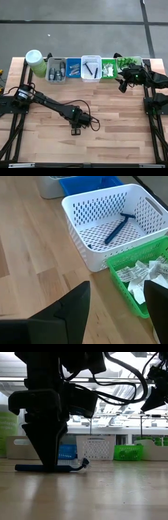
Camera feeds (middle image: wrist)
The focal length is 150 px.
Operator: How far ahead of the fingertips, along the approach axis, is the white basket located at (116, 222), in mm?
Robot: 307 mm.
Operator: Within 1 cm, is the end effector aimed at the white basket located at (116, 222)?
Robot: No
